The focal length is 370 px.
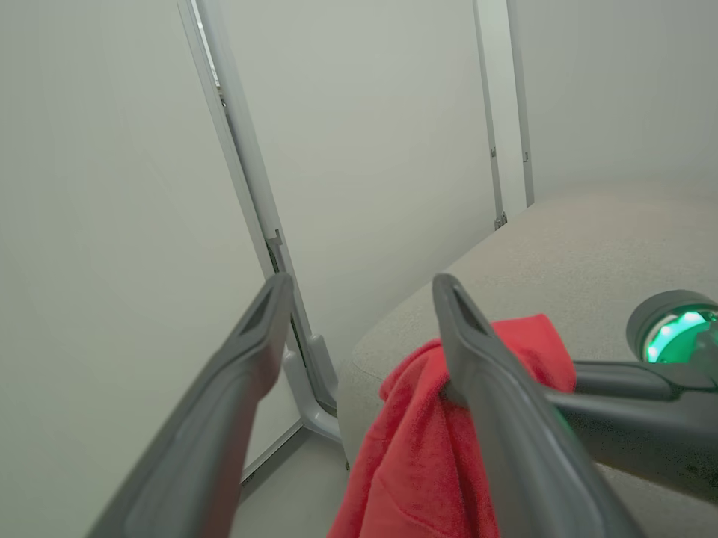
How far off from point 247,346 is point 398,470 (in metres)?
0.068

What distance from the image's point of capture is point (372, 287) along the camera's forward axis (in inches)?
39.02

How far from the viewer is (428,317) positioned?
0.555m

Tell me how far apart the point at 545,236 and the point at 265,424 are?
2.251 feet

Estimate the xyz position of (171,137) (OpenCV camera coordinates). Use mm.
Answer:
(-305, -216, 597)

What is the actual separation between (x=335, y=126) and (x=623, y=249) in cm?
62.9

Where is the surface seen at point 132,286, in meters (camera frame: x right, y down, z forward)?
(-0.351, 0.027, 0.577)

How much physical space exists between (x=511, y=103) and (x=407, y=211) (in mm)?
540

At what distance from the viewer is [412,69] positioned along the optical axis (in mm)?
1023

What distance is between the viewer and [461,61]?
1203 mm

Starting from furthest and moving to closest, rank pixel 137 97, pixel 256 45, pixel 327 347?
pixel 327 347, pixel 256 45, pixel 137 97

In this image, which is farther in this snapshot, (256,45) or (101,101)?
(256,45)

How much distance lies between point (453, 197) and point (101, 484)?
3.782ft

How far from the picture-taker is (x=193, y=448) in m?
0.063

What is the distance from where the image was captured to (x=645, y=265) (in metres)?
0.518

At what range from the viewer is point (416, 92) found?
1044 mm

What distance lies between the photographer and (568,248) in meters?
0.628

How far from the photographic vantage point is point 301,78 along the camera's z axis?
2.493ft

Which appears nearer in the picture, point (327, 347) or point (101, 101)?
point (101, 101)

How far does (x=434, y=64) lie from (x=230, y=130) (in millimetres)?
732

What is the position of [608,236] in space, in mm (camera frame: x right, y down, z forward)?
(447, -58, 632)

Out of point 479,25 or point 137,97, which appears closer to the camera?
point 137,97

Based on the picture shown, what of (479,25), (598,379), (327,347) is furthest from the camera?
(479,25)
